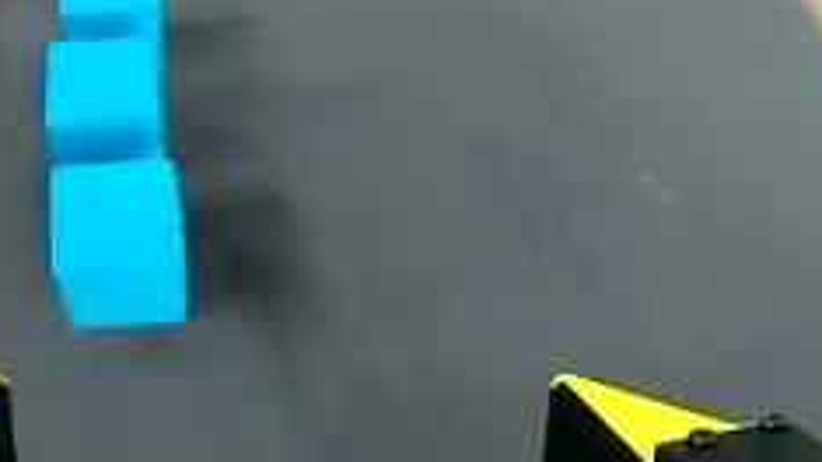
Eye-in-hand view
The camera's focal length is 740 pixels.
[request] check: width of the blue cube at (117, 215) < 2 centimetres? Answer in JSON.
[reply] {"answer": false}
[request] Tell me how far into the scene the blue cube at (117, 215) sits, measured from the camera. Measure in cm. Round it. Answer in JSON.
[reply] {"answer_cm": 16}
